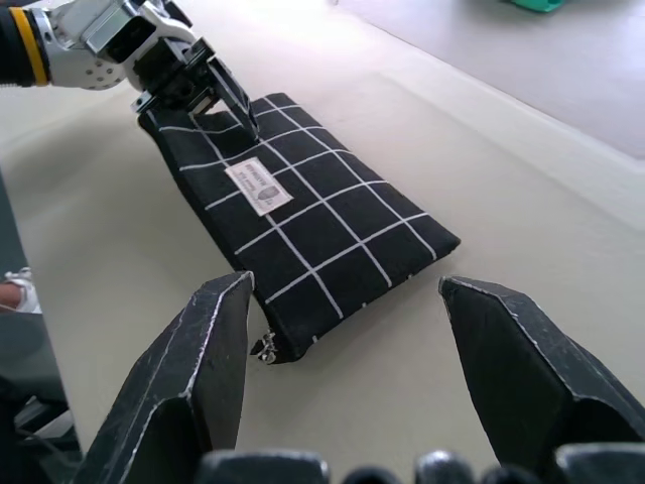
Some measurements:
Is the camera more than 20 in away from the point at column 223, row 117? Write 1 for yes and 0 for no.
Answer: 0
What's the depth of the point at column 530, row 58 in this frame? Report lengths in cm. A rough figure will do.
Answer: Roughly 35 cm
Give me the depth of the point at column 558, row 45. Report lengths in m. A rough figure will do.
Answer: Roughly 0.36 m
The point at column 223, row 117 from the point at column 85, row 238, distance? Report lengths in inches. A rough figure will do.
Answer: Roughly 6 in
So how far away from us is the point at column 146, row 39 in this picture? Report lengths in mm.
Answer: Roughly 277 mm
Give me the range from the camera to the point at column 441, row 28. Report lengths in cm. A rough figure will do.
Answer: Roughly 40 cm
